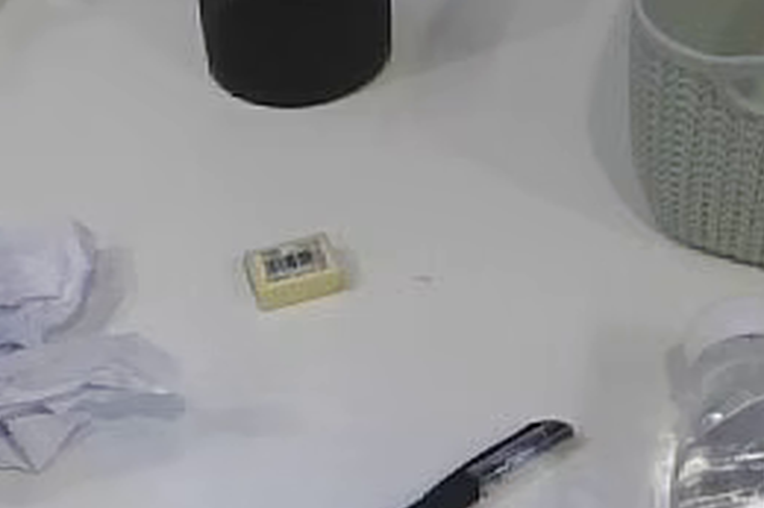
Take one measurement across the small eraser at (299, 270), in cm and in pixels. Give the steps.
Real size ≈ 3.3 cm
Edges: (252, 284), (339, 259)
Size in pixels = √((339 − 252)² + (284 − 259)²) = 91 px
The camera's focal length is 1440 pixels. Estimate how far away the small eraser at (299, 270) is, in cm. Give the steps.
Distance from the camera = focal length × real size ÷ size in pixels = 1440 × 3.3 ÷ 91 = 52.2 cm
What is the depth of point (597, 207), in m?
0.540
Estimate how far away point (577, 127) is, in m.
0.569
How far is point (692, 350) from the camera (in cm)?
45.3
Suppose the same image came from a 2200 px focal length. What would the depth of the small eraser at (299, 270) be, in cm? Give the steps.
Distance from the camera = focal length × real size ÷ size in pixels = 2200 × 3.3 ÷ 91 = 79.8 cm
